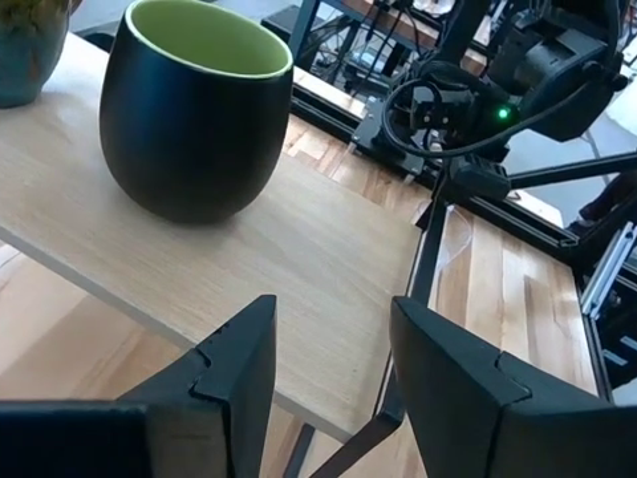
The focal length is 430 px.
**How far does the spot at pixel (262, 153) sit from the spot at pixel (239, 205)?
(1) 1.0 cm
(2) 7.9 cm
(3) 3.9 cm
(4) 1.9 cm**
3

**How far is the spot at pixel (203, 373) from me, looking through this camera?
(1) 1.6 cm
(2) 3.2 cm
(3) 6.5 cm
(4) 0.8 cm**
3

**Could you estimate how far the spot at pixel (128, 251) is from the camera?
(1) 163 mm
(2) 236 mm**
2

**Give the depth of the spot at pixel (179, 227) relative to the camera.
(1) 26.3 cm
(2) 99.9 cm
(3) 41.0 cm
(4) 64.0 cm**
1

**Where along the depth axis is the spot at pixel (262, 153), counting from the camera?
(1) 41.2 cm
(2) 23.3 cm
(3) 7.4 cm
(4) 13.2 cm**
2

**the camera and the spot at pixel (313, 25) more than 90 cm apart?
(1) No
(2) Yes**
2

